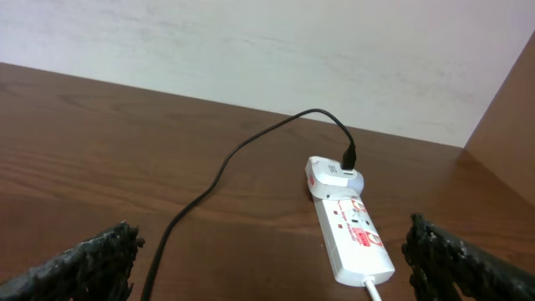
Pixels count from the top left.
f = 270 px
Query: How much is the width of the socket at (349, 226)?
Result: Roughly 5.9 cm
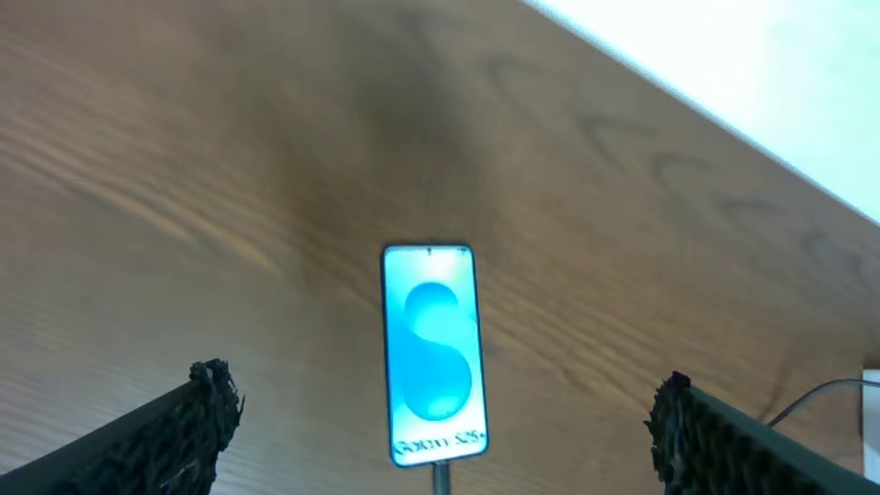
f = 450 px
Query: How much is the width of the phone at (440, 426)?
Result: Roughly 7.4 cm
